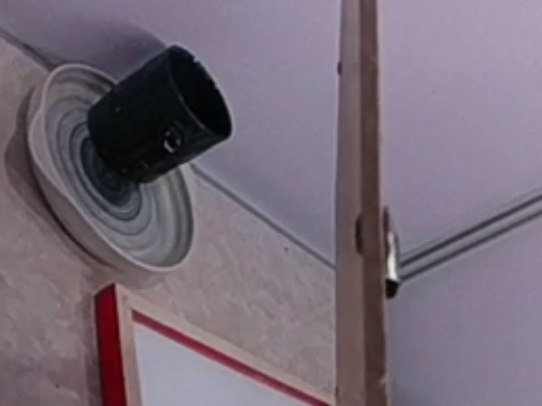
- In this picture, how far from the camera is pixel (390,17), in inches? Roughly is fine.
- I'd estimate 27 inches.
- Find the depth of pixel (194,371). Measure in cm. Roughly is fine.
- About 55 centimetres.
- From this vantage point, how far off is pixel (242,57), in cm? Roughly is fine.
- Approximately 68 centimetres.
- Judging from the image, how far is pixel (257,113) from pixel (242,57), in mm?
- That's roughly 82 millimetres.
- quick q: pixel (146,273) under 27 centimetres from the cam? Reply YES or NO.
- NO.
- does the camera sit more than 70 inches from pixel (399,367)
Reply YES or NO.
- NO.
